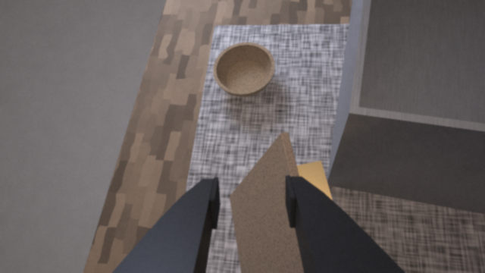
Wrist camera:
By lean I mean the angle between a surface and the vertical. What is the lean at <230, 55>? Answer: roughly 21°
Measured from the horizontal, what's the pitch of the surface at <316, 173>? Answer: roughly 0°
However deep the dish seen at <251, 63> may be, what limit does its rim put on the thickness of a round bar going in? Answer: roughly 62 mm
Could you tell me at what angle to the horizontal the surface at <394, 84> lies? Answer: roughly 0°
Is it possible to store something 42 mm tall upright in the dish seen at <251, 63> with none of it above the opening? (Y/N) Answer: N
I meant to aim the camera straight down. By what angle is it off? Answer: roughly 25°
